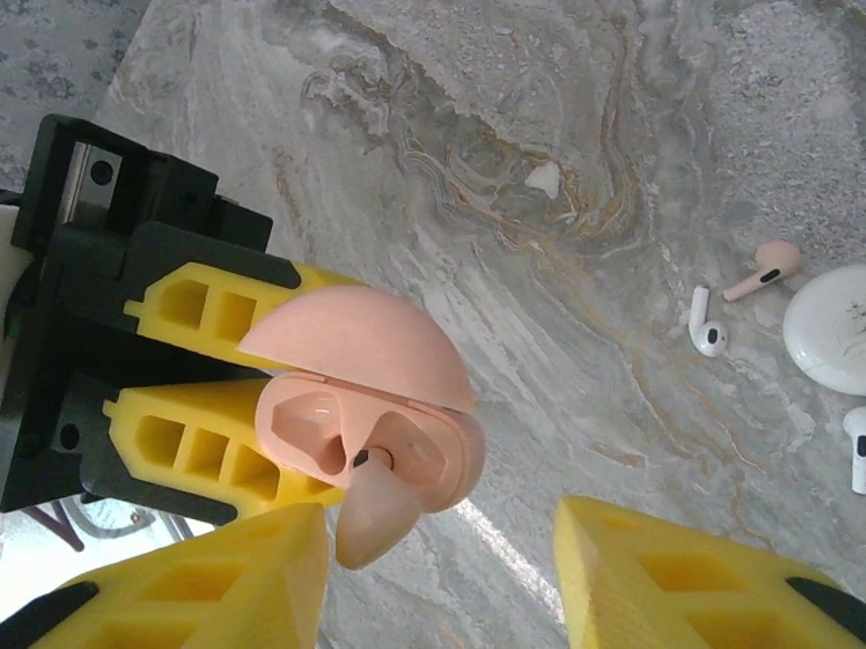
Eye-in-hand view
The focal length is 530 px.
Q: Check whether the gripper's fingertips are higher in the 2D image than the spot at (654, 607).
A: Yes.
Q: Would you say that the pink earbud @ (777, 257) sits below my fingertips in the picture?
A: No.
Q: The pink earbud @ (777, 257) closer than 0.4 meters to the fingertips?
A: Yes.
